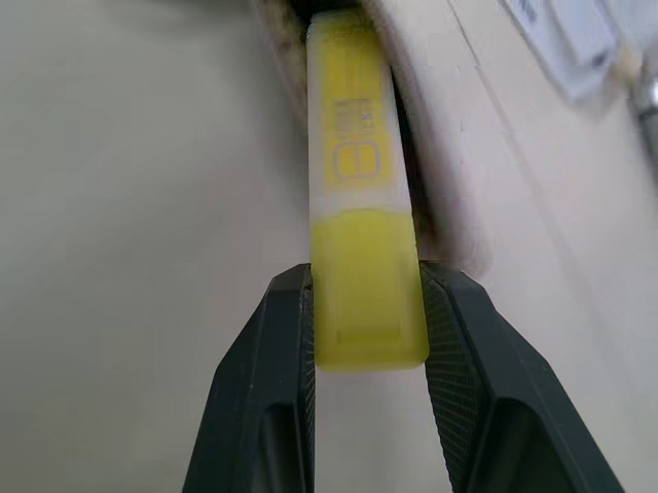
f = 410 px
| closer to camera (the surface at <367, 106> vs the surface at <535, 75>) | The surface at <367, 106> |
| the surface at <380, 176> depth value | 10.0 centimetres |
| more remote of the surface at <509, 339> and the surface at <348, 250> | The surface at <348, 250> |
| depth reading for the surface at <579, 68> | 32.2 centimetres |
| straight-line distance the surface at <535, 75> to the surface at <579, 68> | 3.2 centimetres |
| dist the surface at <602, 55> to the surface at <380, 176> | 31.7 centimetres |
| depth of the surface at <602, 55> | 30.8 centimetres |
| the surface at <509, 339> → the surface at <367, 106> length | 7.1 centimetres |
